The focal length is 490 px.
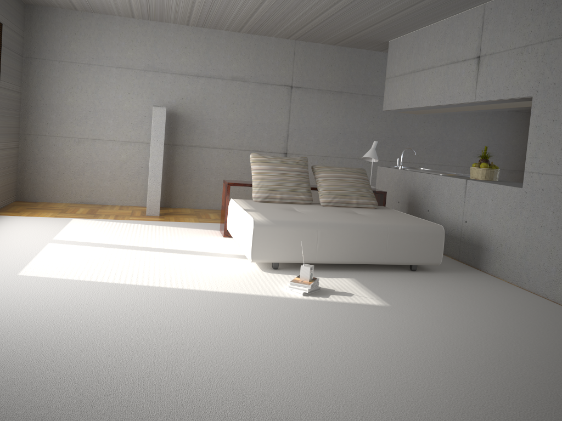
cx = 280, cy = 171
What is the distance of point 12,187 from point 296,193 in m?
4.64

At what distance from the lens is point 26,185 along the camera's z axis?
7.86m

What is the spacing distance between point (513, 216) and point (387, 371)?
3.02 metres

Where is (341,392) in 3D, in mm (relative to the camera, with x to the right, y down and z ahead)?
(316, 1163, 2550)

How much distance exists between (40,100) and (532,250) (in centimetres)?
729

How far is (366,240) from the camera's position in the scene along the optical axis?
503cm

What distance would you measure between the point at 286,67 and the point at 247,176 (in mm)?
2086

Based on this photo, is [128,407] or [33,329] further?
[33,329]

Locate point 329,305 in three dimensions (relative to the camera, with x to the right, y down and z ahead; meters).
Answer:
(0.39, 1.08, 3.94)

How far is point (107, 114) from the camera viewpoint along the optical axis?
8.07m

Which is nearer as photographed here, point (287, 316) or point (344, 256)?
point (287, 316)

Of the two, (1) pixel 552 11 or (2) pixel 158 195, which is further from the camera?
(2) pixel 158 195

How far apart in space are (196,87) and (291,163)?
116 inches

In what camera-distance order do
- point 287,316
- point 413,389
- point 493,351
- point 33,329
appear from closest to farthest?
point 413,389 → point 33,329 → point 493,351 → point 287,316

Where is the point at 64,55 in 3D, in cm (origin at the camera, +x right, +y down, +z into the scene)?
(-350, -188, 785)

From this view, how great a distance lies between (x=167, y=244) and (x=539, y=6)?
4760mm

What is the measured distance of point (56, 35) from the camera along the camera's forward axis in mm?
7792

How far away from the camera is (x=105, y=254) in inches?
195

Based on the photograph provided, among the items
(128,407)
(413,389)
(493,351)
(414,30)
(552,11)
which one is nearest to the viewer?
(128,407)

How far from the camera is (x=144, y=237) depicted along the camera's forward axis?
19.4 feet

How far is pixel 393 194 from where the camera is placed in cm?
776

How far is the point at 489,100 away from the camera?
5.64 meters

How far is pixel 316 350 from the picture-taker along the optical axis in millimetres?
3060
